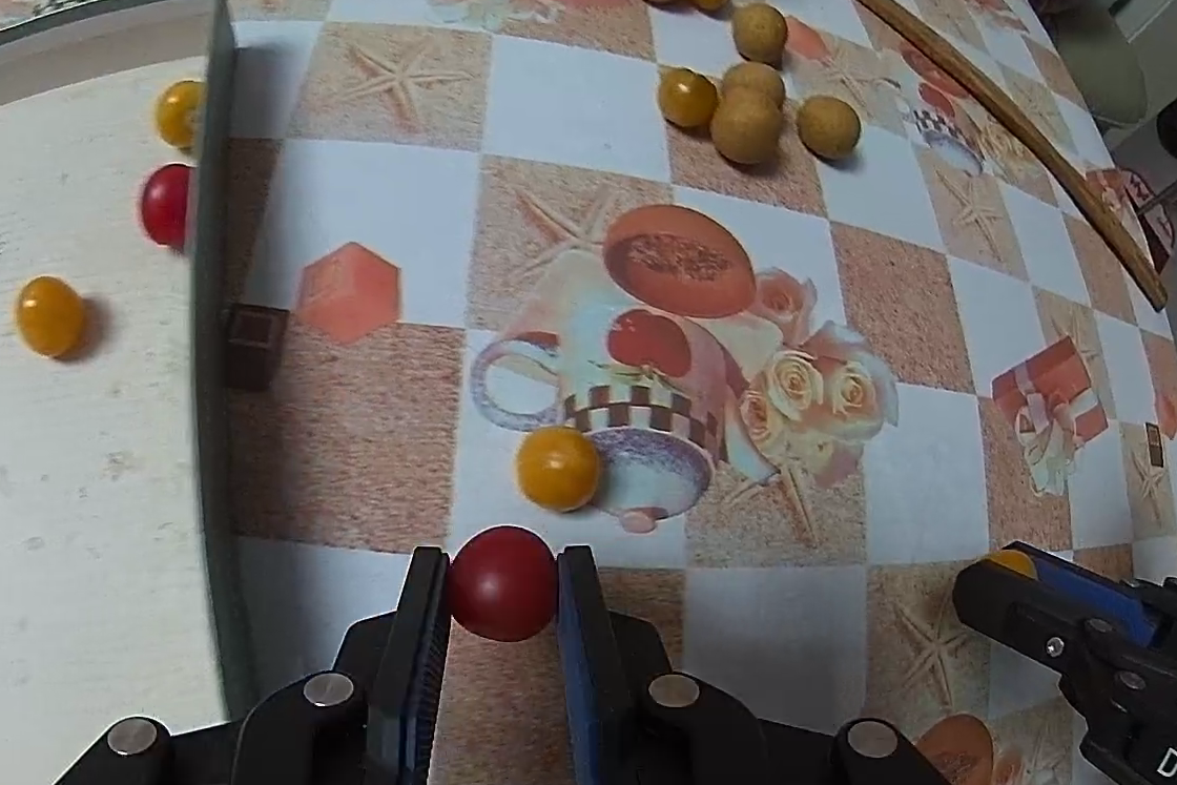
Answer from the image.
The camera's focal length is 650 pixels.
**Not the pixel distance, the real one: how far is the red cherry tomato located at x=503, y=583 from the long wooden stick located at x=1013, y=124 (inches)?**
15.1

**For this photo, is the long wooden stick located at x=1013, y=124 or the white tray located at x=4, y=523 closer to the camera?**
white tray

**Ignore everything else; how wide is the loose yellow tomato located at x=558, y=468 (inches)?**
0.9

